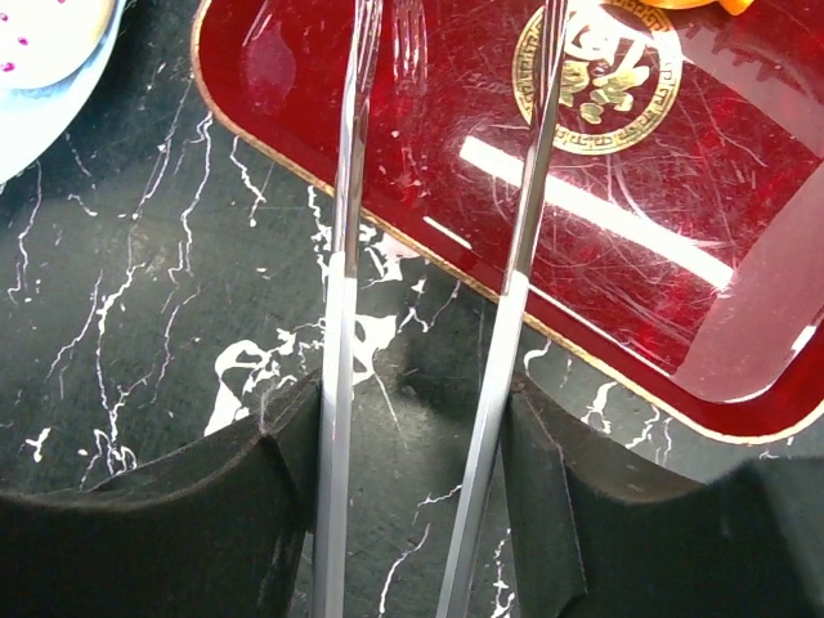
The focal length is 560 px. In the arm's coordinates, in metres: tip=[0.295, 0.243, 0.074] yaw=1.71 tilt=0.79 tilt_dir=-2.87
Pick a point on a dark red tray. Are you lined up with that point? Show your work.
Dark red tray: pixel (770, 174)
Spot straight below the gripper: (442, 347)
Gap right in the image ≈ 0.112 m
Gap up in the image ≈ 0.060 m
Image right, in the arm's axes = (cos(yaw), sin(yaw)) = (cos(1.71), sin(1.71)) = (-0.139, 0.990)
Image up, in the arm's axes = (-sin(yaw), cos(yaw)) = (-0.990, -0.139)
Move = gap right × image right + gap up × image up = 0.112 × (-0.139, 0.990) + 0.060 × (-0.990, -0.139) = (-0.075, 0.103) m
Goal = tip + move = (0.295, 0.243) + (-0.075, 0.103) = (0.220, 0.346) m
Length of the move = √((-0.075)² + 0.103²) = 0.127 m
Lined up (within 0.02 m)? 0.127 ≥ 0.02, so no
